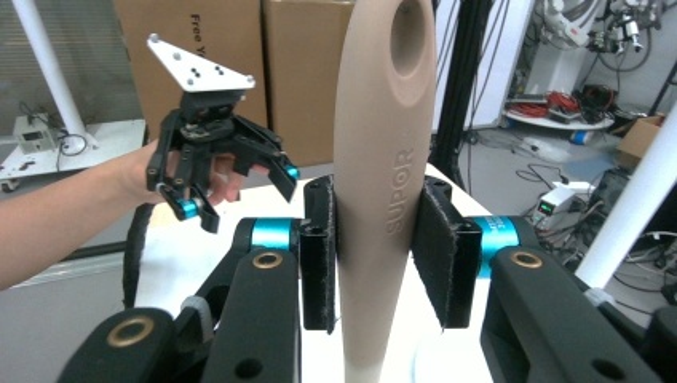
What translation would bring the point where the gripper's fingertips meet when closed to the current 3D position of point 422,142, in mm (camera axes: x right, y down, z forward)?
(11, -18, -29)

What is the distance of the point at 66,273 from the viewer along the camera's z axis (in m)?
1.325

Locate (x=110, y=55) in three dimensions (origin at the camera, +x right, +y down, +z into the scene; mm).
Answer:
(-1353, -811, 2051)

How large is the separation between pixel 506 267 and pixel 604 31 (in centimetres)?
321.8

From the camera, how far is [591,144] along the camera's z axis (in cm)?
251.4

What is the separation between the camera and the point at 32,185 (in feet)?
5.411

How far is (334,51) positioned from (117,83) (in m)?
1.393

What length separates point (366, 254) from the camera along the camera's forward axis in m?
0.096

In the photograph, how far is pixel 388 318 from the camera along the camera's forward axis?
0.131m

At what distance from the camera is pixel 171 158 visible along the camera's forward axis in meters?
0.315

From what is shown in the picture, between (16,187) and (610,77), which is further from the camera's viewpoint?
(610,77)

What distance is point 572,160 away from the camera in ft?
7.520

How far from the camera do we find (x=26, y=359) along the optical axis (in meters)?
1.044

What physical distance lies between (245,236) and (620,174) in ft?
5.722

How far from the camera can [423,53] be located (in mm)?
73

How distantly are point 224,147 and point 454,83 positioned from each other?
1.263 m

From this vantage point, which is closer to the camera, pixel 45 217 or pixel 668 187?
pixel 668 187

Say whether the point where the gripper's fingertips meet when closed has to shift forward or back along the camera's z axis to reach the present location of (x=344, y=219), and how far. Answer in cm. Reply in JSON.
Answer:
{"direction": "back", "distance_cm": 1.9}

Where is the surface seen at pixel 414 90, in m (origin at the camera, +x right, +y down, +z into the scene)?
(0.016, -0.022, 0.074)

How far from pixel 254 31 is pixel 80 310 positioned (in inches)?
54.50

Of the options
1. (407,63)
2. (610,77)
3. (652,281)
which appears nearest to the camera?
(407,63)

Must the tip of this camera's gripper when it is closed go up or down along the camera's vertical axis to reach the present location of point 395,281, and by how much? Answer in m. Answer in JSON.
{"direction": "down", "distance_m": 0.022}

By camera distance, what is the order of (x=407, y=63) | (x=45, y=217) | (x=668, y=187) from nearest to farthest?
(x=407, y=63) < (x=668, y=187) < (x=45, y=217)

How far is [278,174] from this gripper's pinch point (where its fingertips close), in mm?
239

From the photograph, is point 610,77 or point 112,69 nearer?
point 112,69

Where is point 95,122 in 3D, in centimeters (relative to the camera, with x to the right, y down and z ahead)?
(-154.5, -43.9, 218.8)

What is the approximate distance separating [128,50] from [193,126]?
5.122ft
